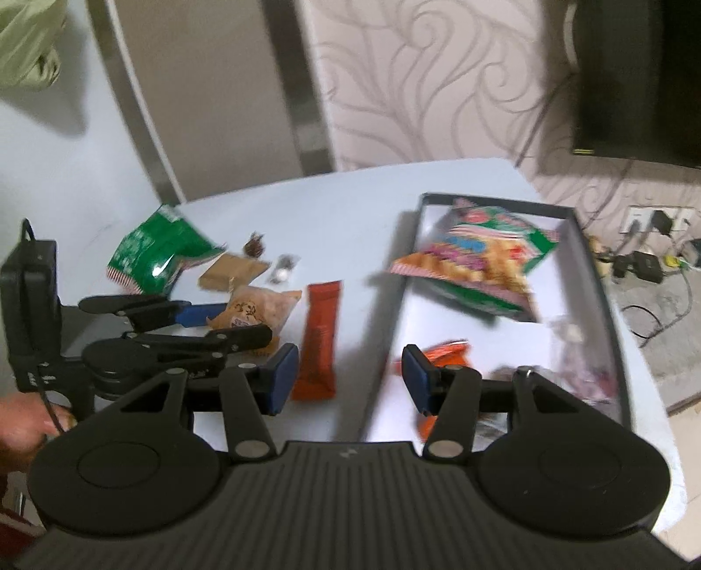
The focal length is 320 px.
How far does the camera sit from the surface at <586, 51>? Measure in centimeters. 33.2
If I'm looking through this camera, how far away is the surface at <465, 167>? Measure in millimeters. 453
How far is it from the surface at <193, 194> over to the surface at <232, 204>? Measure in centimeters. 19.9
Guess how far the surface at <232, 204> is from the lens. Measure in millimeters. 482
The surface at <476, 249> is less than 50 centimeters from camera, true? Yes.
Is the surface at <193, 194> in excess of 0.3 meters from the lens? Yes.
